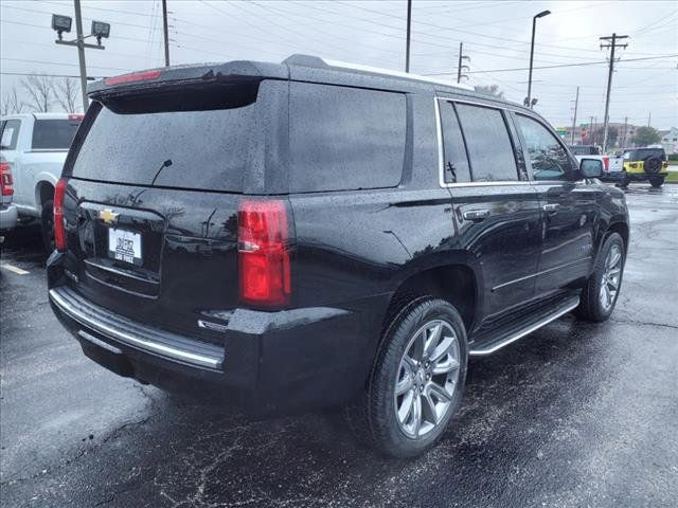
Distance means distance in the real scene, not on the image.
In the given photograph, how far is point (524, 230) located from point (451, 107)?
961mm

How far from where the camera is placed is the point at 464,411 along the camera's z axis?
3.33 m

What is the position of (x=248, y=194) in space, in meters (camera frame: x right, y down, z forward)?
(-0.35, -0.23, 2.10)

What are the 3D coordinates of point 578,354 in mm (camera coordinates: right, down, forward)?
(1873, 781, 4250)

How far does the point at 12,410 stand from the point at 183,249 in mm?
2007

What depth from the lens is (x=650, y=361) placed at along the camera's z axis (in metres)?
4.10

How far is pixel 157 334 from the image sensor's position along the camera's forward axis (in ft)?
7.99

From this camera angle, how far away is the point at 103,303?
2.78m

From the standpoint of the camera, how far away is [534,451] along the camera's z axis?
2.88 m

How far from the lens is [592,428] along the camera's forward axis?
10.2 feet

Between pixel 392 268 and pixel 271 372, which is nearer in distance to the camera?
pixel 271 372

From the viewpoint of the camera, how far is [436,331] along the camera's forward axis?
9.39 ft

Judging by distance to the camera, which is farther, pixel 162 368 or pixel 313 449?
pixel 313 449

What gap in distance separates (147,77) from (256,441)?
1956mm

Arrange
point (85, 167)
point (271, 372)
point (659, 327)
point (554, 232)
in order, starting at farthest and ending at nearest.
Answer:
point (659, 327) → point (554, 232) → point (85, 167) → point (271, 372)

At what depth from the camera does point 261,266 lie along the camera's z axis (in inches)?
81.7

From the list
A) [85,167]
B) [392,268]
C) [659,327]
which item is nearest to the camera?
[392,268]

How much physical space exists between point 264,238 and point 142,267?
74 centimetres

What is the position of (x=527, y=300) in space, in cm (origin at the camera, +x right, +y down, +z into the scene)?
(131, 32, 379)

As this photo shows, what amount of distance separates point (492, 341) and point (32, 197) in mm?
7529

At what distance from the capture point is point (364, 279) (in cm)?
237

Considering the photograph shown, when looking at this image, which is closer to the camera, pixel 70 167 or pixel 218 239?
pixel 218 239

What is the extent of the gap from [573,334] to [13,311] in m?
5.28
